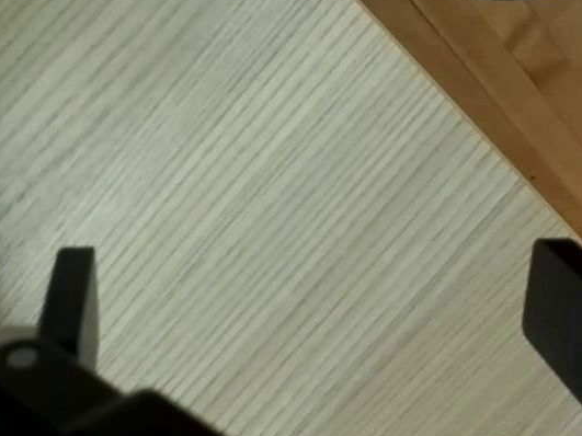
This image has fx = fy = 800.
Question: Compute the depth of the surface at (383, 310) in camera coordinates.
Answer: 30.8 cm

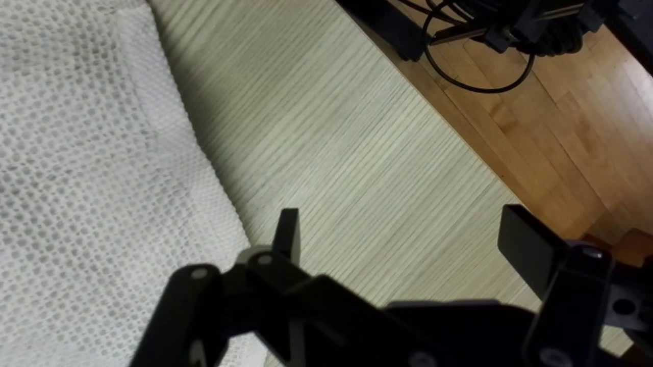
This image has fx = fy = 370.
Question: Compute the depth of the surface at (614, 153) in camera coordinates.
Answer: 119.9 cm

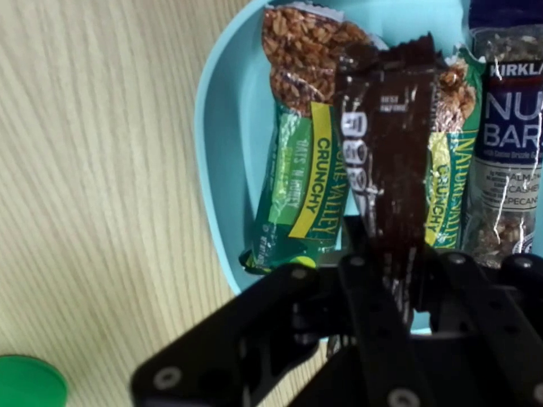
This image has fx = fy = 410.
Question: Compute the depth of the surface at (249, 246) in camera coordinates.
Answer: 21.7 cm

